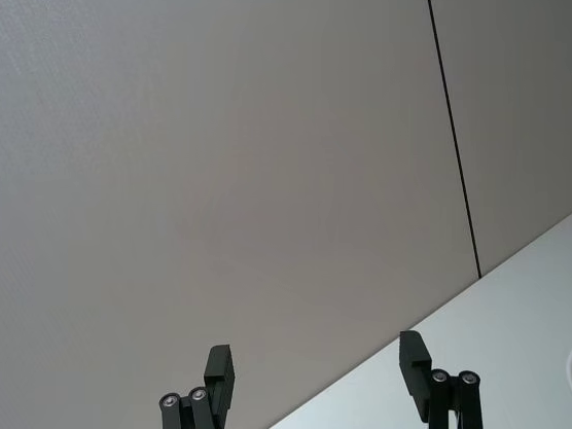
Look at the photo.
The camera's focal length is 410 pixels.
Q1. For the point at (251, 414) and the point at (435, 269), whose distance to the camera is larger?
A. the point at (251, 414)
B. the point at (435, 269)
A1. B

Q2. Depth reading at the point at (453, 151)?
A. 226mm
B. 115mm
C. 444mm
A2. C

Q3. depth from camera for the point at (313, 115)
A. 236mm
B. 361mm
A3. B

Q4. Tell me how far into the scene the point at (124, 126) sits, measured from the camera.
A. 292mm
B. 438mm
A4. A

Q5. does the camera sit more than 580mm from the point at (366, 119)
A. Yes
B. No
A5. B

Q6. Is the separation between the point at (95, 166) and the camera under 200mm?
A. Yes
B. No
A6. B

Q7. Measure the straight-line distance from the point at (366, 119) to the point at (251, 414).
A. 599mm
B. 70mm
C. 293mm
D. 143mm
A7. C

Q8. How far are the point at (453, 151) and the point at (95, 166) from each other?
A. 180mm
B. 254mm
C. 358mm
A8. C

